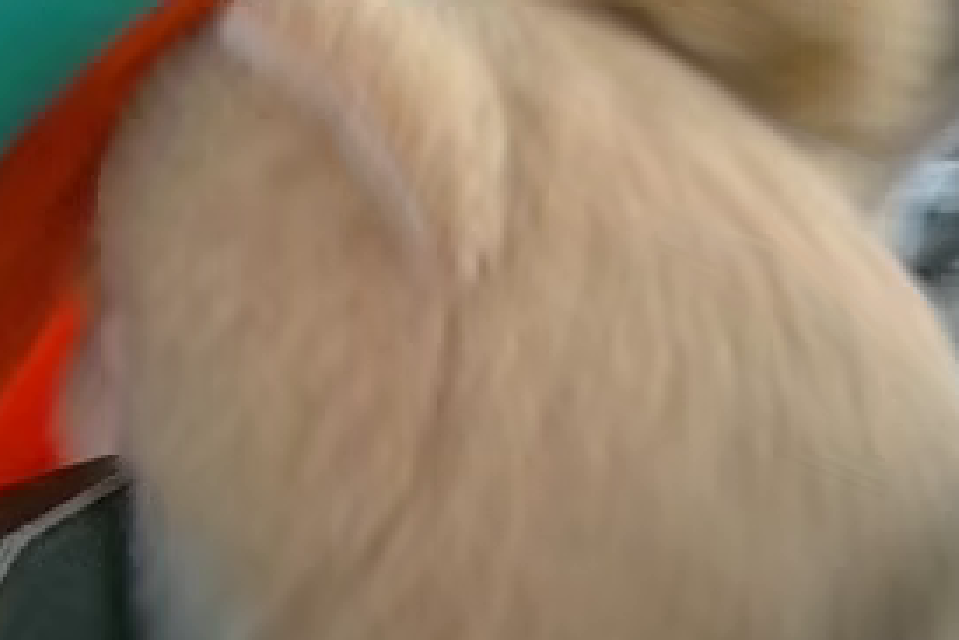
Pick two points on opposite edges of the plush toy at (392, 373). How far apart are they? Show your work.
Physical size ≈ 5.6 cm
Edge pixels: (102, 412), (925, 303)
Size in pixels = √((925 - 102)² + (412 - 303)²) = 830 px
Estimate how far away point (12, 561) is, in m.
0.071
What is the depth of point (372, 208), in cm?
8.4
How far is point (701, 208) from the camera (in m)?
0.089
